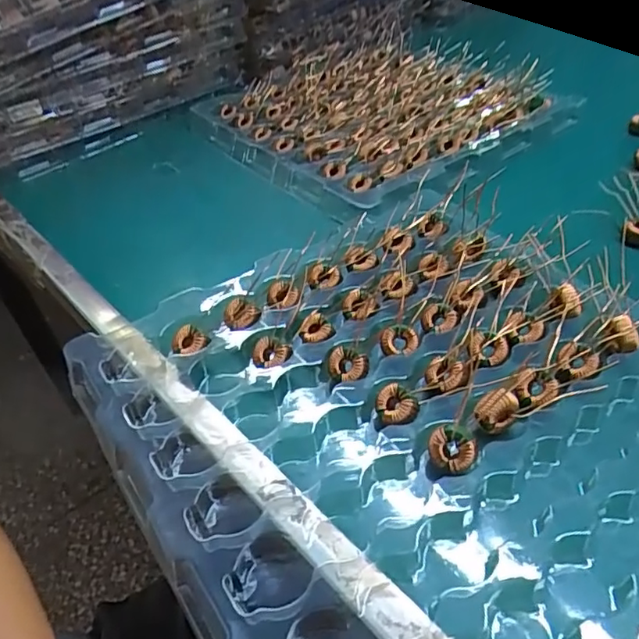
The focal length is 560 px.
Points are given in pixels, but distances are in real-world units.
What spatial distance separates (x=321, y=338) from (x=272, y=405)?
0.050 metres

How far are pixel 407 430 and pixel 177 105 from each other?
50.7cm

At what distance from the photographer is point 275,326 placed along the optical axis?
13.33 inches

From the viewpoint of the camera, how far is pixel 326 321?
33.4 cm

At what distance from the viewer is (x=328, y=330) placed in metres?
0.332

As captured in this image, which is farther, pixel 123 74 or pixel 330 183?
pixel 123 74

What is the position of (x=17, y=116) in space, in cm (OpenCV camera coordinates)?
(-28.9, -19.4, 53.9)

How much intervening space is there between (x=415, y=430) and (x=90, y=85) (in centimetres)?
51.3

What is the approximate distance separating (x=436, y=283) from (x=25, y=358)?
1.263m

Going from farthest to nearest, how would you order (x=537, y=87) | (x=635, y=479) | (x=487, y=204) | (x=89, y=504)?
(x=89, y=504), (x=537, y=87), (x=487, y=204), (x=635, y=479)

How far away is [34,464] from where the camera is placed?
1148mm

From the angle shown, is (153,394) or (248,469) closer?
(248,469)

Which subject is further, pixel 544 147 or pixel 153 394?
pixel 544 147

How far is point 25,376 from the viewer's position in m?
1.307

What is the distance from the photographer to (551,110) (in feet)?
1.762

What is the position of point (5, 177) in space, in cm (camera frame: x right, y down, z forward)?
(-29.6, -13.4, 53.1)

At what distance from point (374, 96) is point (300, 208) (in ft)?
0.583

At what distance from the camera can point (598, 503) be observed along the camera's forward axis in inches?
9.55

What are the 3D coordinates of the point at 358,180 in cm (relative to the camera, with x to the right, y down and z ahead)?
(3.2, -11.7, 47.0)

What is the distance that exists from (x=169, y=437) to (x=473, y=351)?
170 millimetres

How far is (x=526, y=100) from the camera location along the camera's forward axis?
0.543 metres

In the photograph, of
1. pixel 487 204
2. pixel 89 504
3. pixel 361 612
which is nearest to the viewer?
pixel 361 612

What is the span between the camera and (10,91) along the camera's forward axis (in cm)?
51.4
